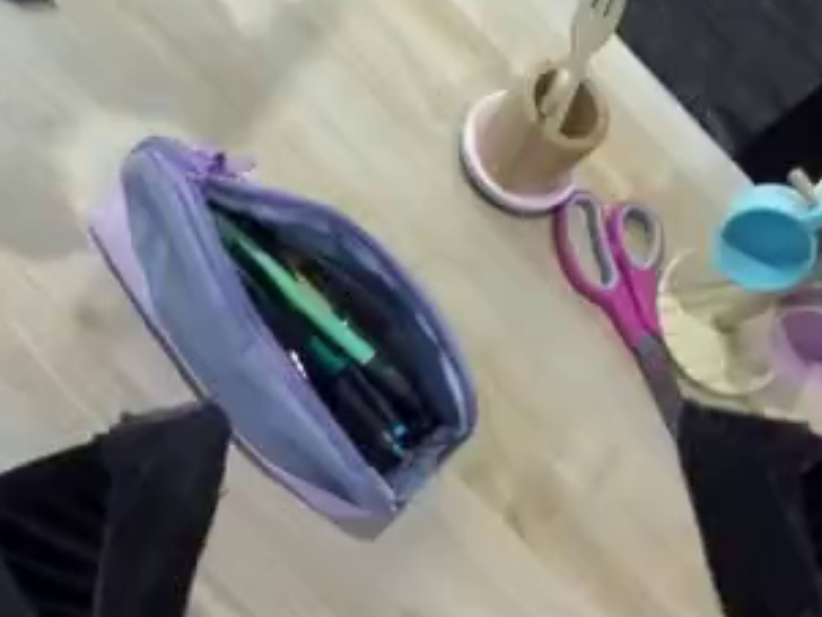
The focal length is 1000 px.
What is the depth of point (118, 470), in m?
0.153
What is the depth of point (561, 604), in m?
0.552
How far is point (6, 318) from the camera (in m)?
0.486
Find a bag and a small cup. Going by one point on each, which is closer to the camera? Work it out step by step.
Bag: at (154, 230), depth ≈ 45.5 cm
Small cup: at (768, 236), depth ≈ 55.9 cm
Compare the depths: 45.5 < 55.9
Closer to the camera: bag
